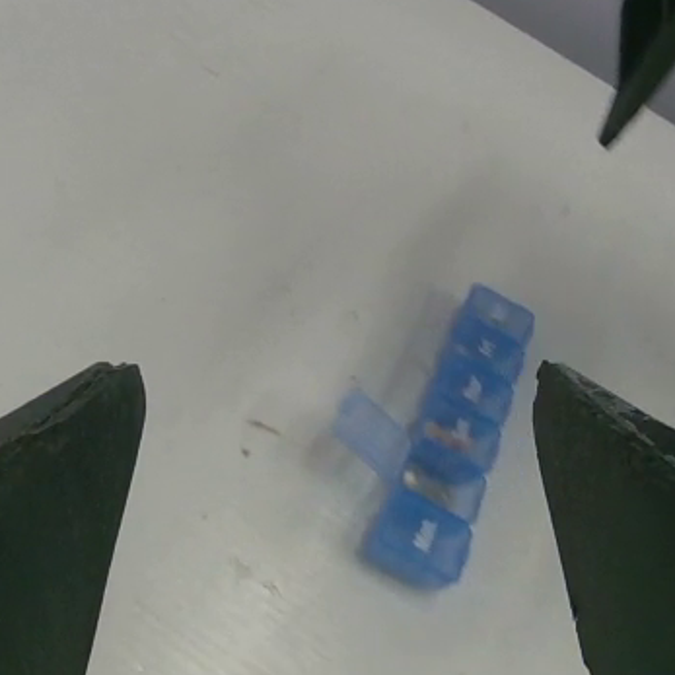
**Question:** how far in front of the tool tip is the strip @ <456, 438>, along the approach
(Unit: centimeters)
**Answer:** Roughly 9.4 centimeters.

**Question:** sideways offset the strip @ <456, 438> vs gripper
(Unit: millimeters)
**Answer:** Approximately 56 millimeters to the right.

